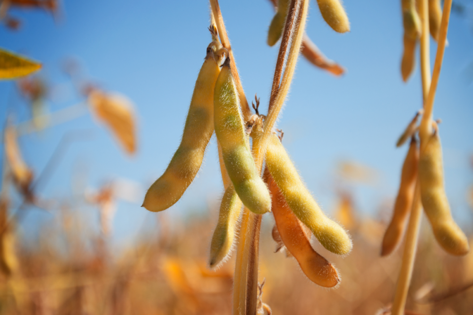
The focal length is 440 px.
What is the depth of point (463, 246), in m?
0.150
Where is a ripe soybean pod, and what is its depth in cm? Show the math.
Location: (189, 141)
Opposite edges: (162, 210), (213, 44)
Span in the image = √((213 - 162)² + (210 - 44)²) = 174 px
True span ≈ 5.0 cm
Distance from the camera = focal length × true span / span in the image = 440 × 5.0 / 174 = 12.6 cm
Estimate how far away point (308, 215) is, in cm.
12.6
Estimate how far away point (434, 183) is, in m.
0.151
